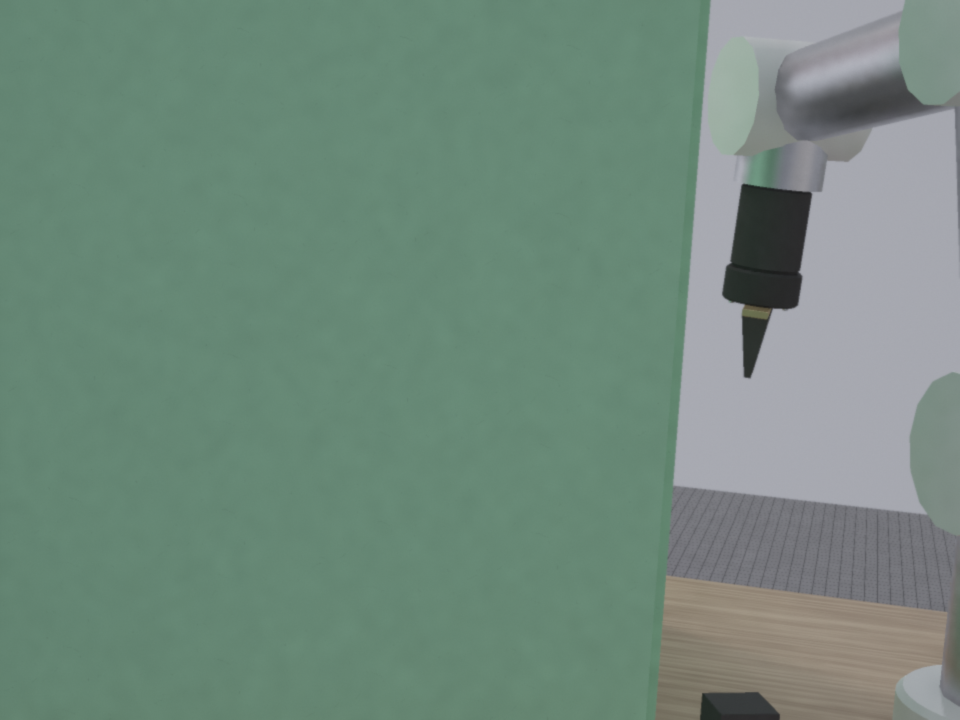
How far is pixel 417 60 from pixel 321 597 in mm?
296

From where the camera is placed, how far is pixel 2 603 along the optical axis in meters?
0.806

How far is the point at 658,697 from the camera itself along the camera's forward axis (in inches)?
37.07

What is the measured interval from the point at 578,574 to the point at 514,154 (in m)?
0.228

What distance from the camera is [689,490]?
554.3cm

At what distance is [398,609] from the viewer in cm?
78.8

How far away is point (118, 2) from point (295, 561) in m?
0.314

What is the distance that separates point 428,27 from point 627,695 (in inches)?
14.74

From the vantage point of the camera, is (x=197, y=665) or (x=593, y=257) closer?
(x=593, y=257)

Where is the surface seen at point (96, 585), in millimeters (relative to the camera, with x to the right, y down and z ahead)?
(-214, 126, 800)

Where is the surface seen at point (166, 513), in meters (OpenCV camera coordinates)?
(-0.173, 0.085, 0.791)

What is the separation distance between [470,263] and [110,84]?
214 mm

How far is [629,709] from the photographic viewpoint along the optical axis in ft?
2.575

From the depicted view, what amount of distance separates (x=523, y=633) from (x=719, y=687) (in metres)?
0.239

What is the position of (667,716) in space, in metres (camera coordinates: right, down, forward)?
(0.119, 0.227, 0.910)

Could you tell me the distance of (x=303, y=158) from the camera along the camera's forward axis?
75.7 cm

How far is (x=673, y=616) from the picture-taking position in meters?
1.112

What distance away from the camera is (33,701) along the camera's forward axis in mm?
813

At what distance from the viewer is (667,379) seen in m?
0.758
